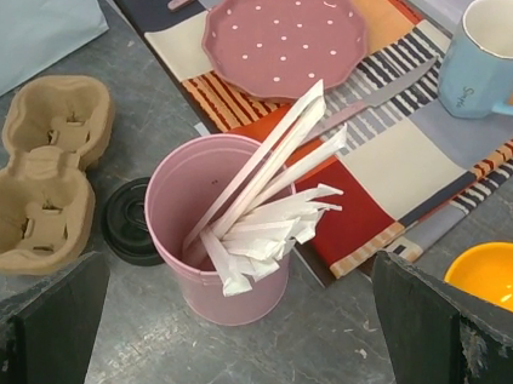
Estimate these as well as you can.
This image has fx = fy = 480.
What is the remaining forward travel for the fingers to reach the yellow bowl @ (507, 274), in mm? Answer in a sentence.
The fingertips would draw even with the yellow bowl @ (507, 274) after a forward move of 135 mm.
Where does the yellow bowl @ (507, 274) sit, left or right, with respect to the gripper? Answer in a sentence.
For alignment with the yellow bowl @ (507, 274), the direction of travel is right.
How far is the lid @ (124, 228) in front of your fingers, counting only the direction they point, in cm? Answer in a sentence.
The approach-axis offset between the TCP and the lid @ (124, 228) is 19.3 cm.
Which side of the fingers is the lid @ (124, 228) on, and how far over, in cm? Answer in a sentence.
The TCP must translate sideways to align with the lid @ (124, 228), by 11.2 cm left.
